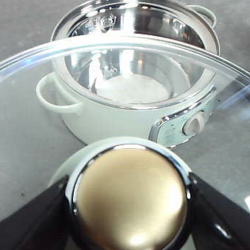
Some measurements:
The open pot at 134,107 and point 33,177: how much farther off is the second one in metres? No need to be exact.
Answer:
0.09
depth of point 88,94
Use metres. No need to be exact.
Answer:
0.40
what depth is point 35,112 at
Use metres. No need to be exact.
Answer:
0.55
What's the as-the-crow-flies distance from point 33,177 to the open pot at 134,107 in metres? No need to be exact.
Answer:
0.20
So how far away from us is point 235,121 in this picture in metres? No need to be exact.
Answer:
0.54
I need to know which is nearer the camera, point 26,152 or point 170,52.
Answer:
point 170,52
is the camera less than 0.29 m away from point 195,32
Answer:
No
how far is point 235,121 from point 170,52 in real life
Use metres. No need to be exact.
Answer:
0.36
